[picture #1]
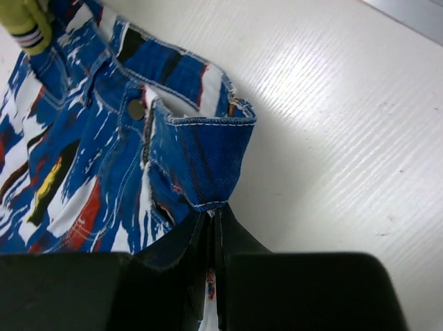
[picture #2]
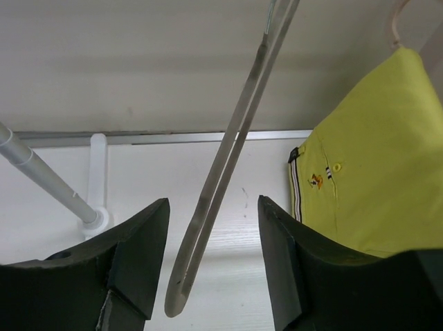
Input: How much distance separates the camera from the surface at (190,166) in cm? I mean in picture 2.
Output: Estimated at 56.6 centimetres.
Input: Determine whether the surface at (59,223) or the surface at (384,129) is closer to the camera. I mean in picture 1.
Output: Should be the surface at (384,129).
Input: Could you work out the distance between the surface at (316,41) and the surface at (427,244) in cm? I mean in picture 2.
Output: 33.1 centimetres
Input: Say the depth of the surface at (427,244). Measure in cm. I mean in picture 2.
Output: Estimated at 27.4 centimetres.
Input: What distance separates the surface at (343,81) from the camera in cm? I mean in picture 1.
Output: Estimated at 19.9 centimetres.
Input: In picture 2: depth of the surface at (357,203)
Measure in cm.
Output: About 36.6 centimetres from the camera.
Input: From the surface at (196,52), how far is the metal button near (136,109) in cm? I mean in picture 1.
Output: They're about 7.5 centimetres apart.
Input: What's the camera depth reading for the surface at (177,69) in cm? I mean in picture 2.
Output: It's 46.8 centimetres away.
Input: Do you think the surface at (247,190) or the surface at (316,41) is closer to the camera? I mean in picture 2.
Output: The nearer one is the surface at (316,41).
